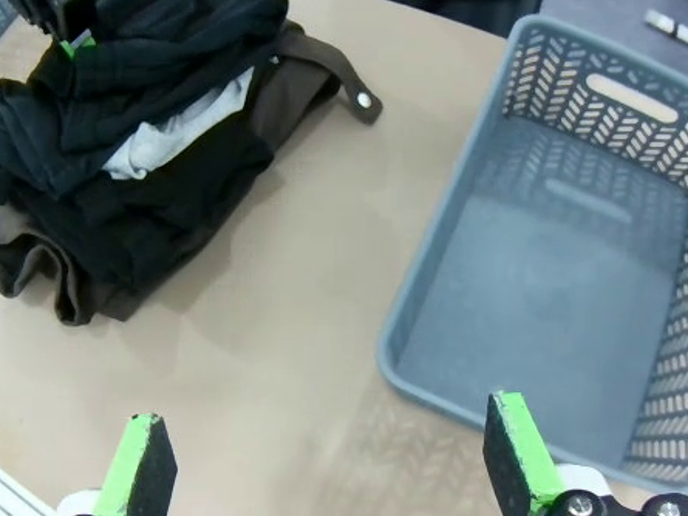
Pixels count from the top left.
**Question:** depth check: the spot at (662, 17) vs the pale grey-blue garment at pixel (177, 135), which is farther
**Answer:** the spot at (662, 17)

**Question:** depth check: the spot at (418, 305) vs the spot at (217, 269), which is farther
**Answer:** the spot at (217, 269)

**Question:** depth check: the spot at (228, 496) vs the spot at (449, 198), which is farther
**Answer:** the spot at (228, 496)

**Question:** I'm checking: the spot at (121, 298) further than 300 millimeters from the camera? Reply YES or NO.
**Answer:** YES

